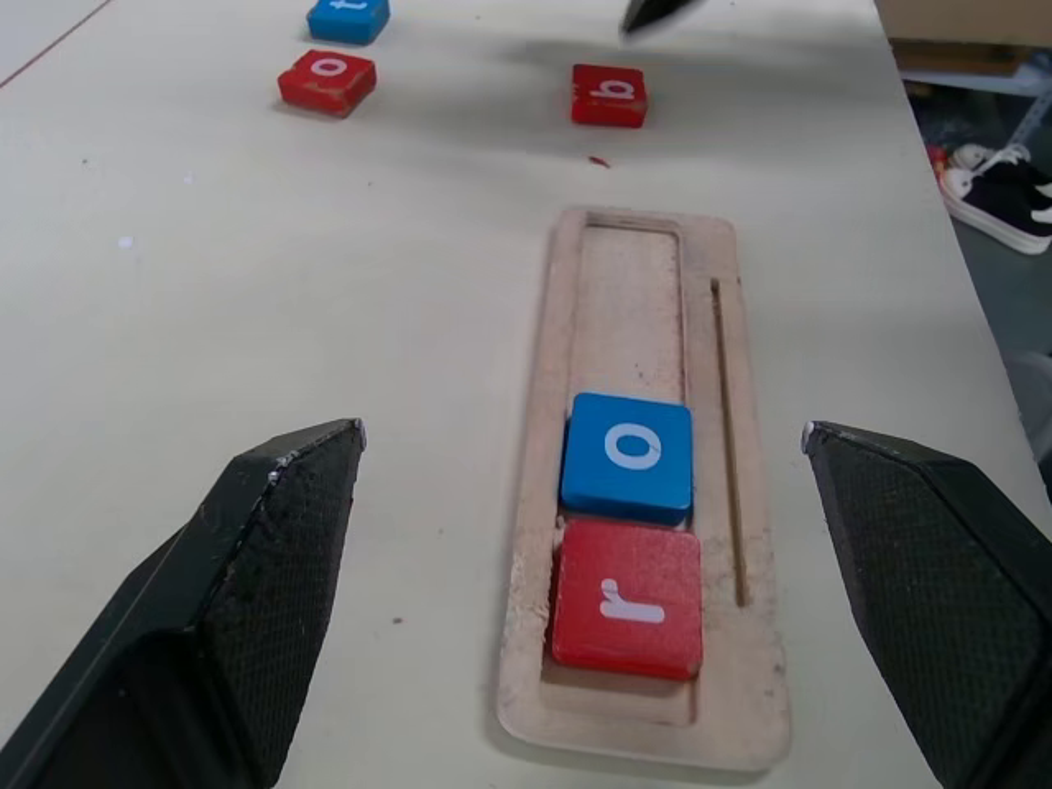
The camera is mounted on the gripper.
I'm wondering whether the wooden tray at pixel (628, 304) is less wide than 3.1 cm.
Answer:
No.
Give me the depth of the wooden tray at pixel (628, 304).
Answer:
~0.203 m.
